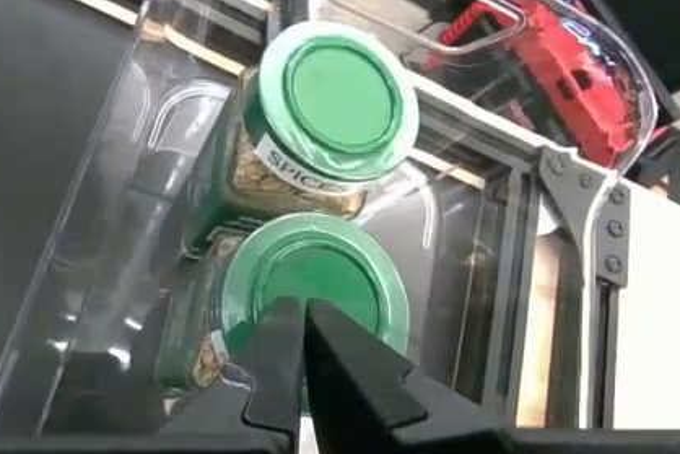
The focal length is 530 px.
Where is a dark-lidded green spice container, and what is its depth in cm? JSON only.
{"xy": [316, 127], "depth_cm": 12.8}
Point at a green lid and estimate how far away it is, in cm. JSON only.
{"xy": [308, 257], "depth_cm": 12.3}
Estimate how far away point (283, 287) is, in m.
0.119
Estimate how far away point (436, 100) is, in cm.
26.9
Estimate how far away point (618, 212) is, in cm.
28.9
